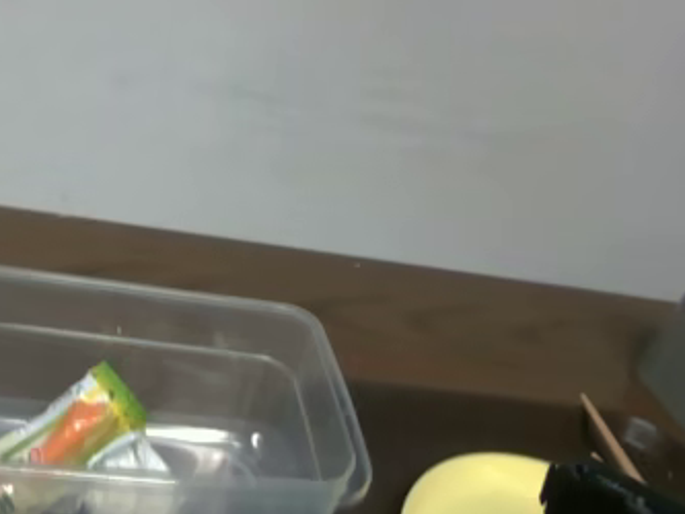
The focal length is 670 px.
From the lens, the spot at pixel (297, 11) is about 549 millimetres away.
Between the spot at pixel (83, 473) and the spot at pixel (136, 184), the one that comes first in depth is the spot at pixel (83, 473).
The nearer to the camera, of the spot at pixel (258, 132) and the spot at pixel (492, 428), is the spot at pixel (492, 428).
The spot at pixel (136, 184) lies at a distance from the spot at pixel (221, 128) of about 92 millimetres.
In this image, the depth of the spot at pixel (539, 360) is roughly 598 millimetres.
The segment joining the spot at pixel (539, 360) and the spot at pixel (83, 473) has a length of 452 millimetres.
Relative to the camera, the spot at pixel (221, 128) sits at a depth of 580 millimetres.
